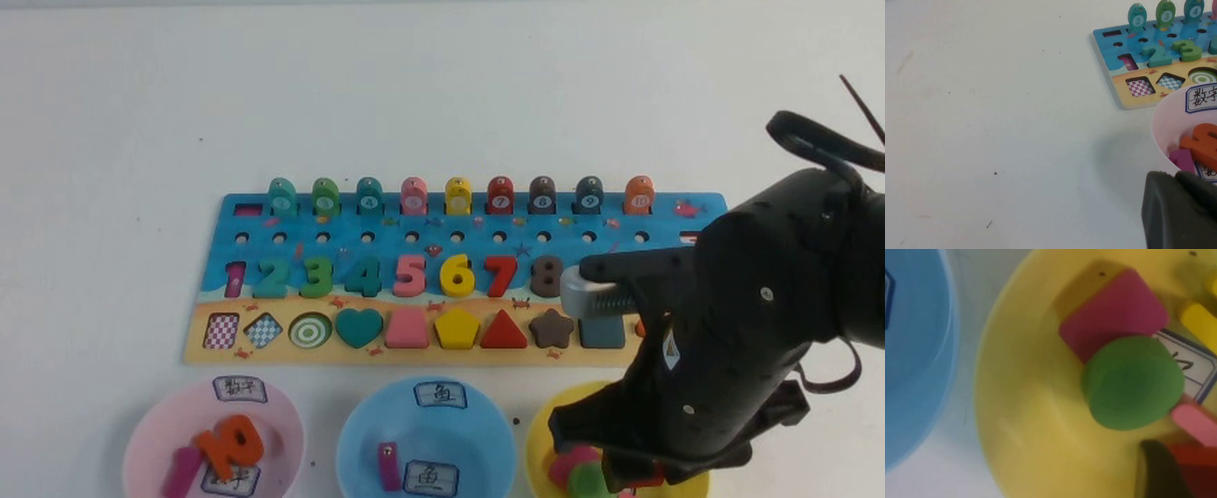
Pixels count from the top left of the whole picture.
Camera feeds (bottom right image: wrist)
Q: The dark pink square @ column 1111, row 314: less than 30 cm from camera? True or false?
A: true
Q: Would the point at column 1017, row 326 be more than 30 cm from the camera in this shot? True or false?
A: false
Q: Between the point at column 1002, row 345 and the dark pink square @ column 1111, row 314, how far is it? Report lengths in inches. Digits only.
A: 1.6
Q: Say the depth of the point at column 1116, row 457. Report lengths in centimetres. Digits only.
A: 17.5
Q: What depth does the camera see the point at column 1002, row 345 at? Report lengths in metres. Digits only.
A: 0.130
